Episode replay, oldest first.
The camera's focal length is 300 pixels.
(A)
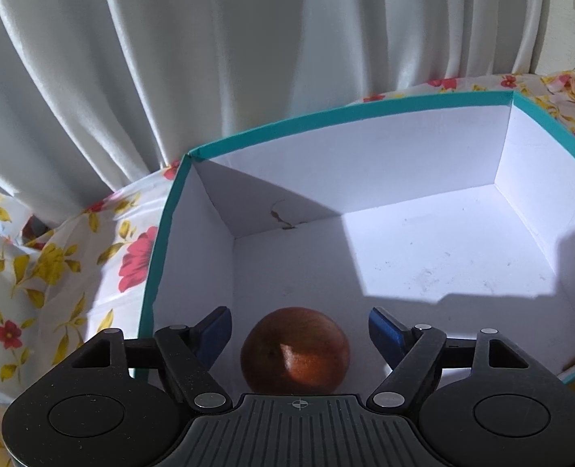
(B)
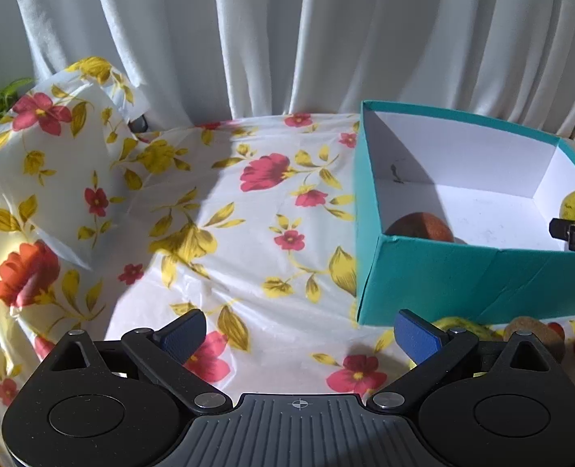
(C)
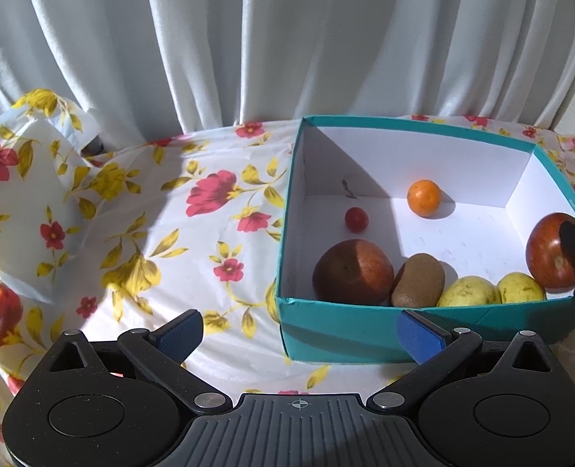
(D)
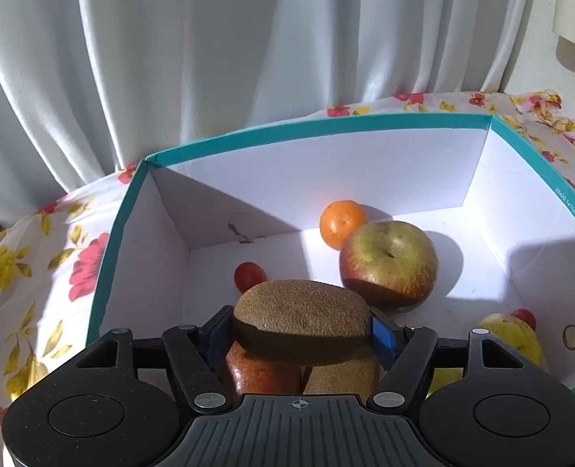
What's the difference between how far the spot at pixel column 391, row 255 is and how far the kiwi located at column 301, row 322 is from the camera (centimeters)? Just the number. 6.9
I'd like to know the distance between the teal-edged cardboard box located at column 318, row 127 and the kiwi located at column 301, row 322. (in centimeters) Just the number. 14.3
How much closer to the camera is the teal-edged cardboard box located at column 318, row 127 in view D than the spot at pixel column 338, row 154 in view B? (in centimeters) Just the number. 21.1
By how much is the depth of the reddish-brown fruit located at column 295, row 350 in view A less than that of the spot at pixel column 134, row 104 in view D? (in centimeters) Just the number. 15.1
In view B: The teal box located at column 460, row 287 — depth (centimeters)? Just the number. 18.4
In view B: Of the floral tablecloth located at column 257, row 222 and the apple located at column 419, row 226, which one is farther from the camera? floral tablecloth
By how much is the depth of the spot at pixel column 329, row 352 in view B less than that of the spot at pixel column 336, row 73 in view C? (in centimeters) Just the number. 20.0
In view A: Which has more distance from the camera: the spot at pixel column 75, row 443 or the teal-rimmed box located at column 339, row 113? teal-rimmed box located at column 339, row 113
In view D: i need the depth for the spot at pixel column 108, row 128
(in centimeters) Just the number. 32.1
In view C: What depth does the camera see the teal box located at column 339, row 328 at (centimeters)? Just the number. 17.6
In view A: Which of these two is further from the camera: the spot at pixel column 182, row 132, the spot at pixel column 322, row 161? spot at pixel column 182, row 132
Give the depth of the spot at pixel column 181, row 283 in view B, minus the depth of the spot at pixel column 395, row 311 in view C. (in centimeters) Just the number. 12.9
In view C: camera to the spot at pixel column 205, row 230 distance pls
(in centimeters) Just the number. 34.7
